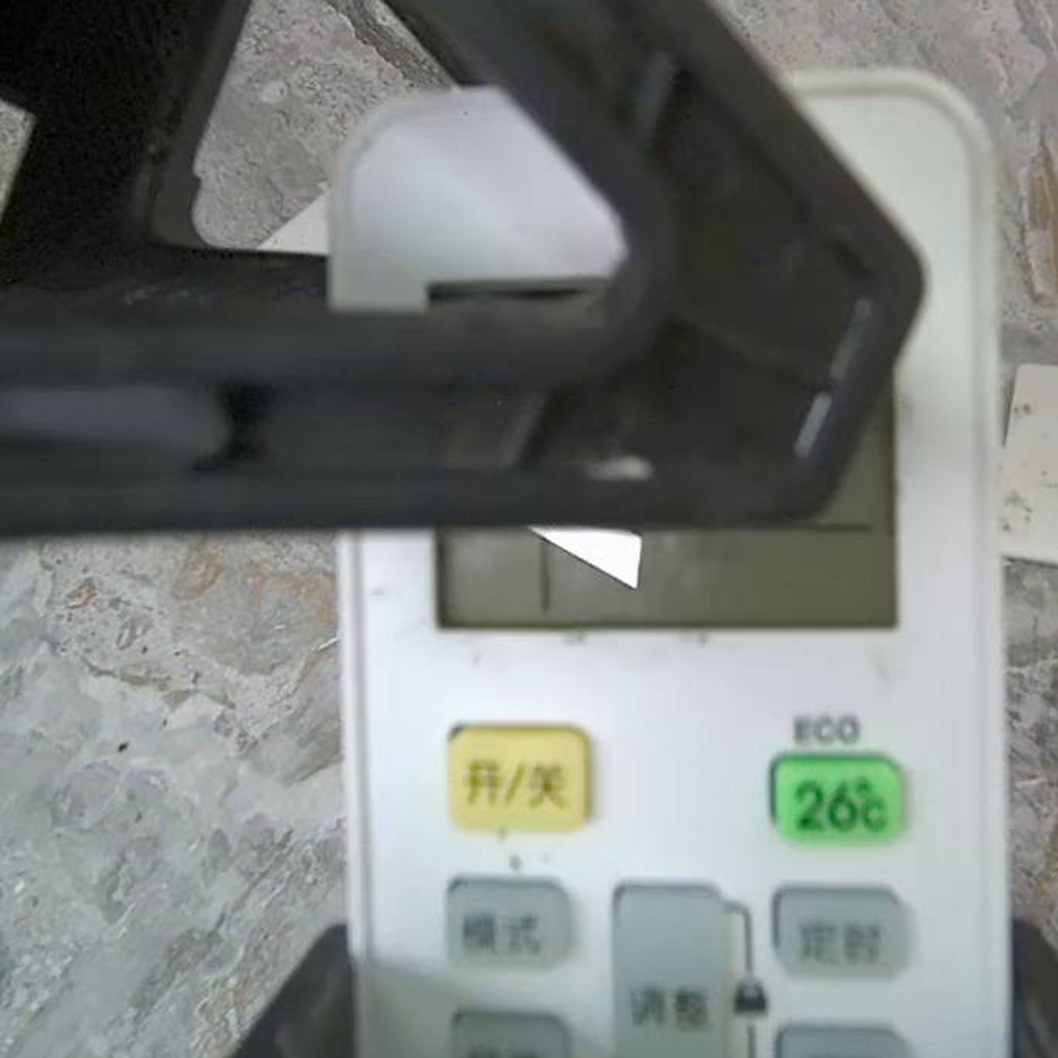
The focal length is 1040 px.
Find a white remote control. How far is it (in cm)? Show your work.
Pixel: (685, 772)
Edge pixels: (345, 714), (1003, 703)
Apparent size = sqrt((1003 - 345)**2 + (714 - 703)**2) = 658 px
Actual size ~ 5.3 cm
Distance = focal length * actual size / apparent size = 1040 * 5.3 / 658 = 8.4 cm
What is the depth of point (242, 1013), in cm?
22.5
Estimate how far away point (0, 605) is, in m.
0.29
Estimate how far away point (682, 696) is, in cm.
8.3
